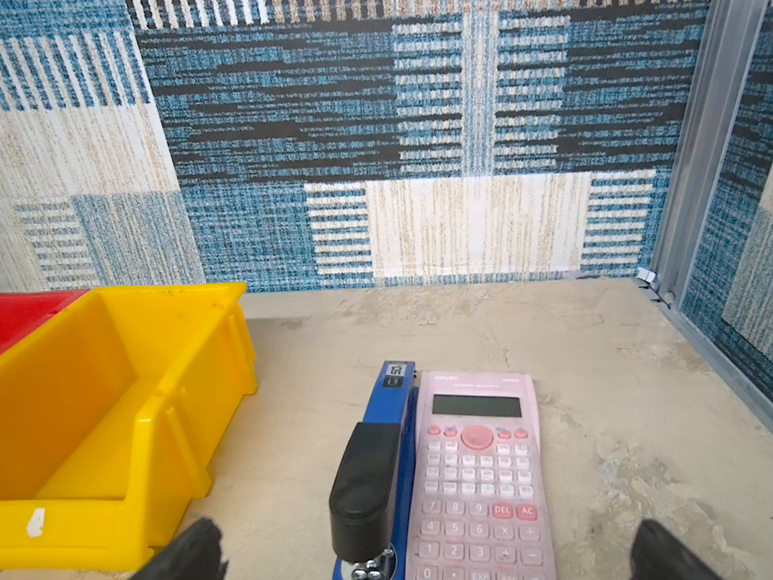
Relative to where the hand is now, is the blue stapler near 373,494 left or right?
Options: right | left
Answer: left
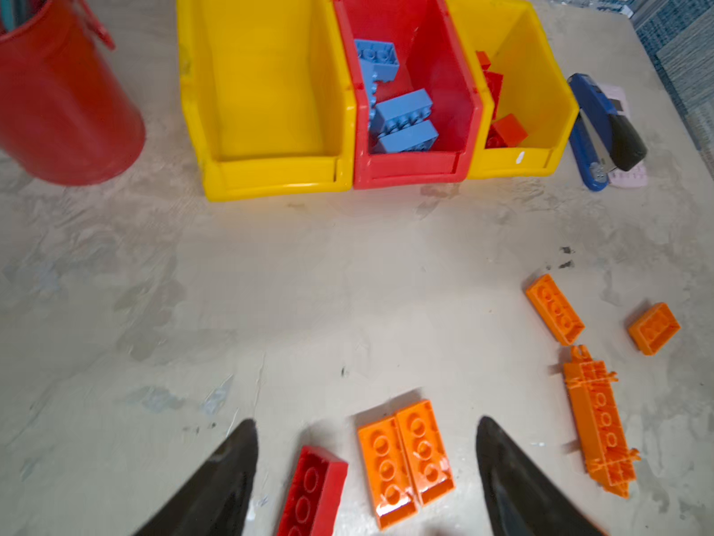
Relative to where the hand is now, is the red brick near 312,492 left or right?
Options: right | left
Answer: left
